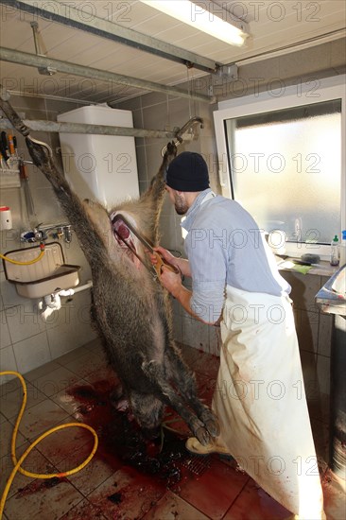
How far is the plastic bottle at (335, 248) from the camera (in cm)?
214.5
